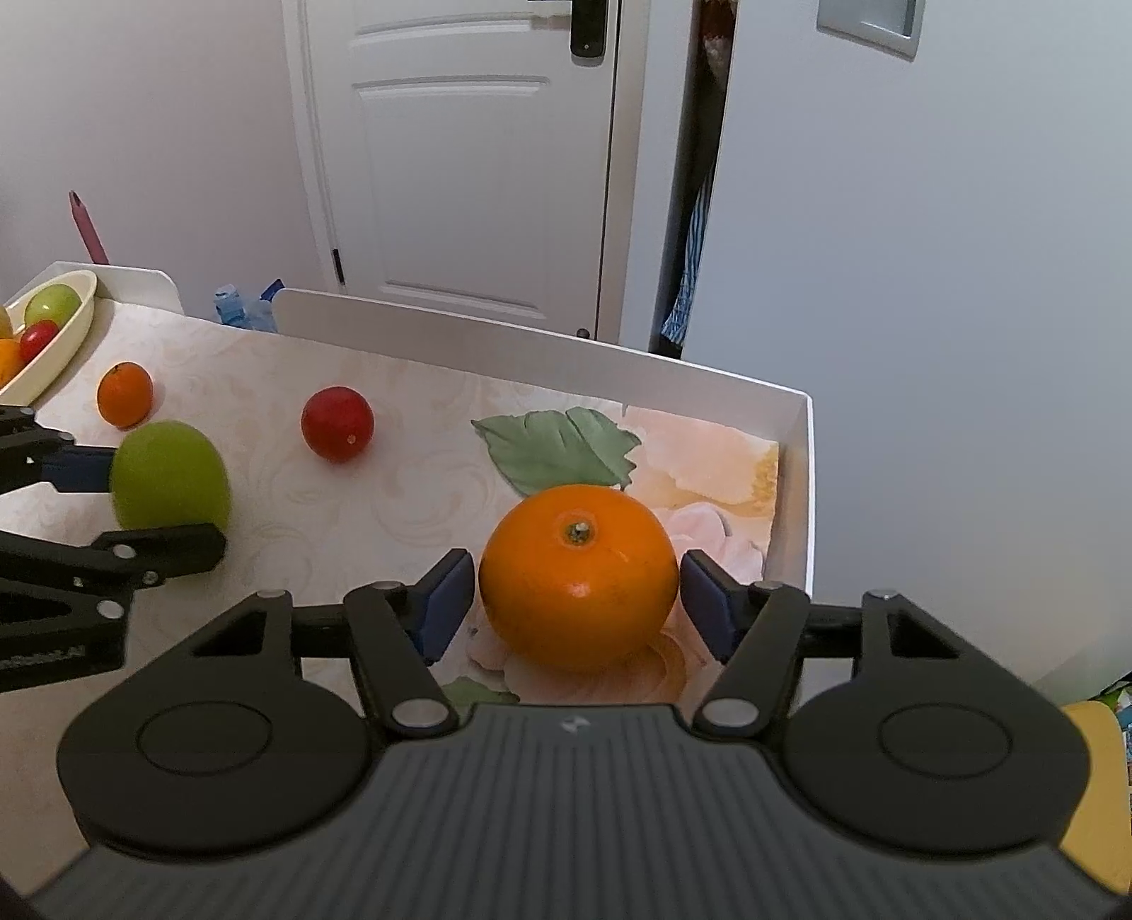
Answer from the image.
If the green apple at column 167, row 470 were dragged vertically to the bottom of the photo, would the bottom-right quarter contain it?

No.

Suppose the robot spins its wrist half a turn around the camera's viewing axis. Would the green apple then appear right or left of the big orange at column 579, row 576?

Right.

